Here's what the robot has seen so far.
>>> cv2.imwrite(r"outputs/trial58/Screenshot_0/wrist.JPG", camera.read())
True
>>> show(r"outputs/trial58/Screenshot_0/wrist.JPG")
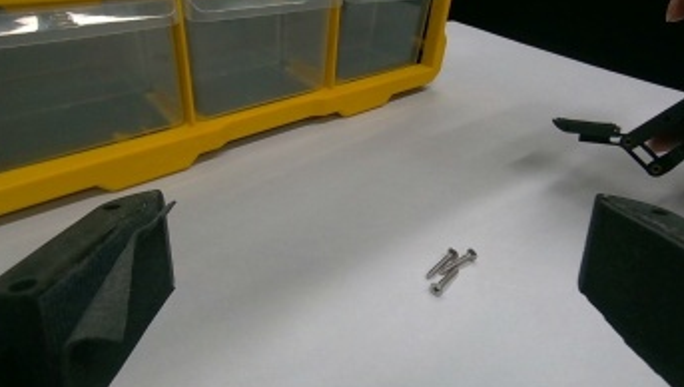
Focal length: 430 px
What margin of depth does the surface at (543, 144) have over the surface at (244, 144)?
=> Around 4.8 centimeters deeper.
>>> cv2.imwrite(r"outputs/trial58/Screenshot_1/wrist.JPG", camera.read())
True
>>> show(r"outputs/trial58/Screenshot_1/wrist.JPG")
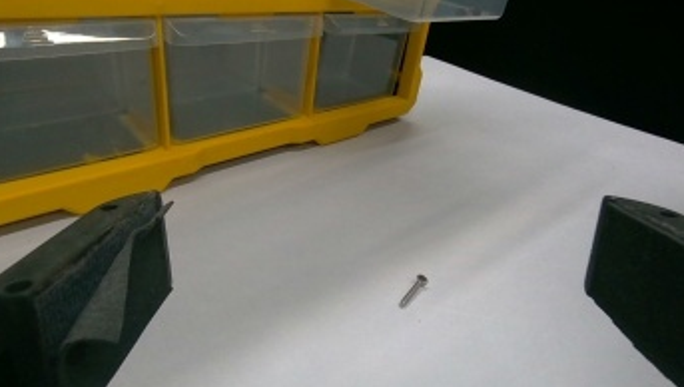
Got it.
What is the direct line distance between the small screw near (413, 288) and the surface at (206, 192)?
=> My estimate is 14.8 centimeters.
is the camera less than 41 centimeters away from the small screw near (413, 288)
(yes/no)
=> yes
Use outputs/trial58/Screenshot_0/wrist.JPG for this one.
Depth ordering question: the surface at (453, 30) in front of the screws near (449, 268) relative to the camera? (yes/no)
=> no
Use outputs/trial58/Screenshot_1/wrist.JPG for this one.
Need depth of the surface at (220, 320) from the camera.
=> The camera is 19.9 centimeters from the surface at (220, 320).
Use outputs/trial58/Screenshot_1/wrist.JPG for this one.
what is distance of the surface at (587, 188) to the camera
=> 38.0 centimeters from the camera.
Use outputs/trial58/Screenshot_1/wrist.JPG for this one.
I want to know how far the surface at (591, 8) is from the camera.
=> The camera is 56.3 centimeters from the surface at (591, 8).
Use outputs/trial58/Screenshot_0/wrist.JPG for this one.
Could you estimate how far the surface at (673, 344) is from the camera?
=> Close to 7.0 centimeters.
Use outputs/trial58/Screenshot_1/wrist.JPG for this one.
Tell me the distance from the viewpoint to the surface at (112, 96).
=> The depth is 24.1 centimeters.
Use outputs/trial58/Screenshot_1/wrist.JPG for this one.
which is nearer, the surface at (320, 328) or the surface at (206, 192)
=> Going with the surface at (320, 328).
